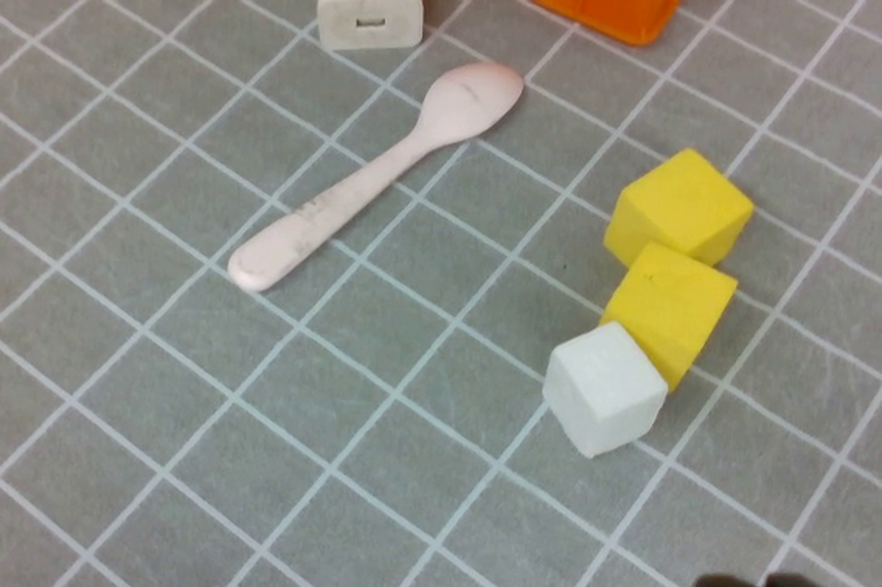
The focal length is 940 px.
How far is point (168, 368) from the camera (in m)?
0.37
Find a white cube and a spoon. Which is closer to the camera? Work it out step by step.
White cube: pixel (604, 389), depth ~ 33.1 cm
Spoon: pixel (475, 93), depth ~ 42.0 cm
Compare the depths: 33.1 < 42.0
Closer: white cube
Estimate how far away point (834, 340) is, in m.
0.39
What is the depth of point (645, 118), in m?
0.42
